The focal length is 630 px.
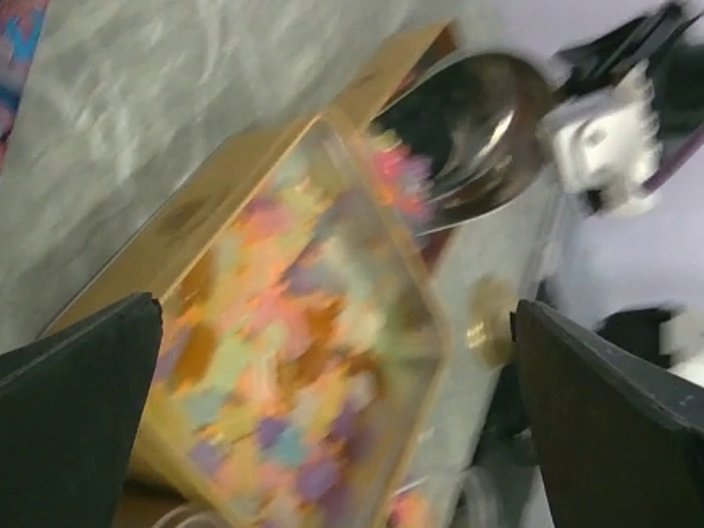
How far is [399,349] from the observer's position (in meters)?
0.423

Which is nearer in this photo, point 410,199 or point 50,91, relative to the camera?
point 50,91

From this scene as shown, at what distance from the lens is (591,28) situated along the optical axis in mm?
691

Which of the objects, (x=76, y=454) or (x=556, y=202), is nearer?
(x=76, y=454)

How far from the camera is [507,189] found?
47.1cm

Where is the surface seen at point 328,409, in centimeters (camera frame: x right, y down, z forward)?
(-1.4, 8.5, 37.4)

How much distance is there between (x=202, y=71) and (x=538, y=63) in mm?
238

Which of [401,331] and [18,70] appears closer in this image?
[18,70]

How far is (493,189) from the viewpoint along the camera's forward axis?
47.3cm

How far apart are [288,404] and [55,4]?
0.225m

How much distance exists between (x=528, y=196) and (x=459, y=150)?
0.271 metres

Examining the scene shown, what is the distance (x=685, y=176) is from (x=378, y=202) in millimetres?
587

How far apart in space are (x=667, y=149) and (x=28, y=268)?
0.336 meters

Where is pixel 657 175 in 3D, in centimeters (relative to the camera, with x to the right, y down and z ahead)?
(16.3, -4.7, 33.1)

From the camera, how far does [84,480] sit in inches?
4.42

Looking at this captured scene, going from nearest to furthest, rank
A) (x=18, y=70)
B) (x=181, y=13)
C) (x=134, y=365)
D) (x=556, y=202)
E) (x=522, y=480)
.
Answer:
1. (x=134, y=365)
2. (x=18, y=70)
3. (x=181, y=13)
4. (x=522, y=480)
5. (x=556, y=202)

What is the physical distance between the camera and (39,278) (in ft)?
0.825

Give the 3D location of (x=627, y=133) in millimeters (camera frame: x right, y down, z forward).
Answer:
(139, -66, 312)

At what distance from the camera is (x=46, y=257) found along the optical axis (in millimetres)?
254

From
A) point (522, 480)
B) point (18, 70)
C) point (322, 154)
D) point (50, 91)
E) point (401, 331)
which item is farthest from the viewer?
point (522, 480)

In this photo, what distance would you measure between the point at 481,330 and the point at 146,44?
1.246 ft

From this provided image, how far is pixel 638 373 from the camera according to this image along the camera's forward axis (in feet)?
0.317

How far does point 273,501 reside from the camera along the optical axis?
33.2 cm
